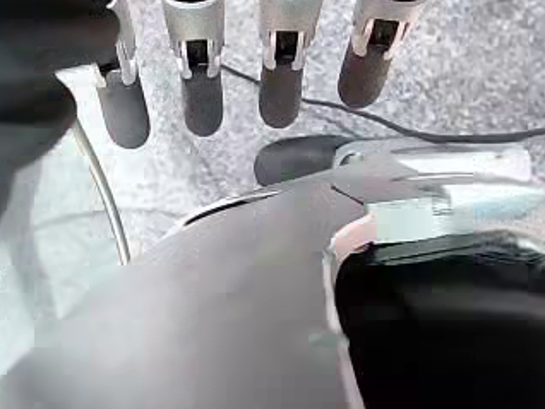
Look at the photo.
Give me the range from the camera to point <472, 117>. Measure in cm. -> 62.9 cm
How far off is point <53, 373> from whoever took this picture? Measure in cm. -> 9.7 cm
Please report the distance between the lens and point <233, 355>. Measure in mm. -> 93 mm
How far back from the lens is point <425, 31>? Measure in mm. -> 631 mm
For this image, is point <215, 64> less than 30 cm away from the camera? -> yes
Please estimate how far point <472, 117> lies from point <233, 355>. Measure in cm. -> 59.3 cm
